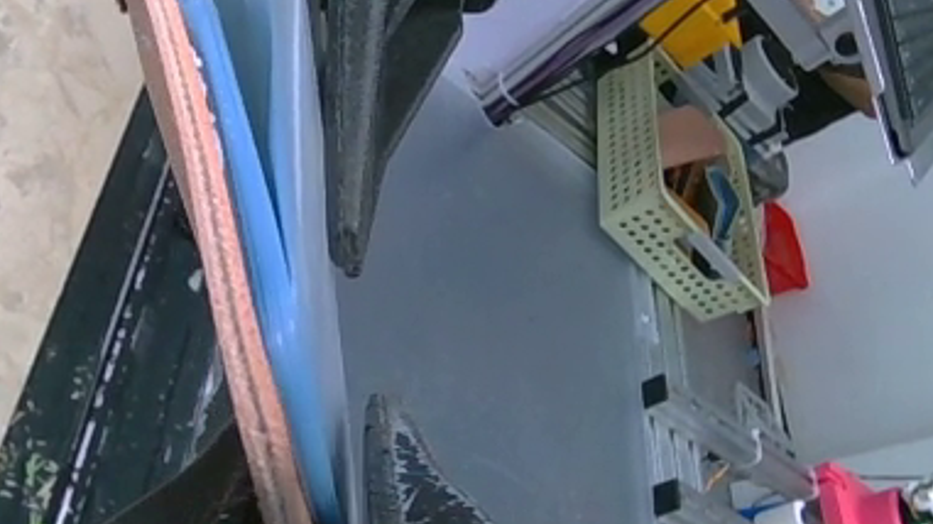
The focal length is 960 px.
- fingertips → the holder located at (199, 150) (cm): 6.4
